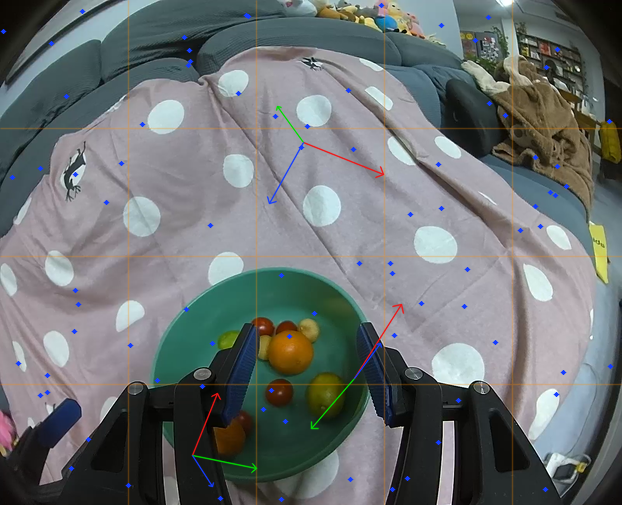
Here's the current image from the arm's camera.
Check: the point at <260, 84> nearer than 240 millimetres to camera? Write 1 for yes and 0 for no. 0
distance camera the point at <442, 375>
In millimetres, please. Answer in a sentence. The camera sees the point at <442, 375> at a depth of 217 millimetres.
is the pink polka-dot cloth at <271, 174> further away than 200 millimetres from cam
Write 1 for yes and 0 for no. 1
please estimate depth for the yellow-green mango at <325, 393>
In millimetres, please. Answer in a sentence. The image puts the yellow-green mango at <325, 393> at a depth of 183 millimetres.
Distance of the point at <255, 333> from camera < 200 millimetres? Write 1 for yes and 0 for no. 1
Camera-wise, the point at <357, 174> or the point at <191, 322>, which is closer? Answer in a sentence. In the comparison between the point at <357, 174> and the point at <191, 322>, the closer to the camera is the point at <191, 322>.
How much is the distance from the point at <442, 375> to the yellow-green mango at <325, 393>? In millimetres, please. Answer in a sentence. A string stretched from the point at <442, 375> to the yellow-green mango at <325, 393> would measure 139 millimetres.
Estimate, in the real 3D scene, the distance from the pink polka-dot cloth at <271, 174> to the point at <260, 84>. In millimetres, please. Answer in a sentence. The distance of the pink polka-dot cloth at <271, 174> from the point at <260, 84> is about 191 millimetres.
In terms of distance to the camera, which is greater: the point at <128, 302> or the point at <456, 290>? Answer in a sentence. As for the point at <128, 302> and the point at <456, 290>, the farther away is the point at <128, 302>.
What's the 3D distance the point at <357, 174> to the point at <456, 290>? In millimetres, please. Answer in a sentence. The straight-line distance between the point at <357, 174> and the point at <456, 290> is 238 millimetres.
